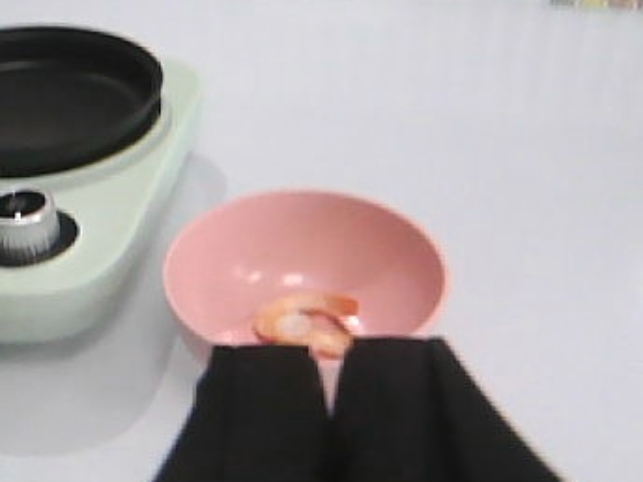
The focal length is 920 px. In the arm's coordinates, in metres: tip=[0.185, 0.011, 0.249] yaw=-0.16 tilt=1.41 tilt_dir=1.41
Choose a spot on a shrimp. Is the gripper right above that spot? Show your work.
Shrimp: pixel (311, 320)
Spot straight below the gripper: (332, 412)
Error right in the picture ~ -0.005 m
Error up in the picture ~ 0.267 m
Picture right, in the arm's axes = (cos(yaw), sin(yaw)) = (cos(-0.16), sin(-0.16)) = (0.987, -0.159)
Picture up, in the arm's axes = (-sin(yaw), cos(yaw)) = (0.159, 0.987)
Move = error right * picture right + error up * picture up = -0.005 * (0.987, -0.159) + 0.267 * (0.159, 0.987) = (0.038, 0.264) m
New position = tip + move = (0.185, 0.011) + (0.038, 0.264) = (0.223, 0.275) m
Length of the move = sqrt(0.038**2 + 0.264**2) = 0.267 m
Lined up (within 0.02 m)? 0.267 >= 0.02, so no
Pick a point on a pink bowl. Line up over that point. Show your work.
Pink bowl: pixel (262, 247)
Spot straight below the gripper: (332, 412)
Error right in the picture ~ -0.029 m
Error up in the picture ~ 0.295 m
Picture right, in the arm's axes = (cos(yaw), sin(yaw)) = (cos(-0.16), sin(-0.16)) = (0.987, -0.159)
Picture up, in the arm's axes = (-sin(yaw), cos(yaw)) = (0.159, 0.987)
Move = error right * picture right + error up * picture up = -0.029 * (0.987, -0.159) + 0.295 * (0.159, 0.987) = (0.018, 0.296) m
New position = tip + move = (0.185, 0.011) + (0.018, 0.296) = (0.203, 0.307) m
Length of the move = sqrt(0.018**2 + 0.296**2) = 0.297 m
Lined up before the move (within 0.02 m)? 0.297 >= 0.02, so no
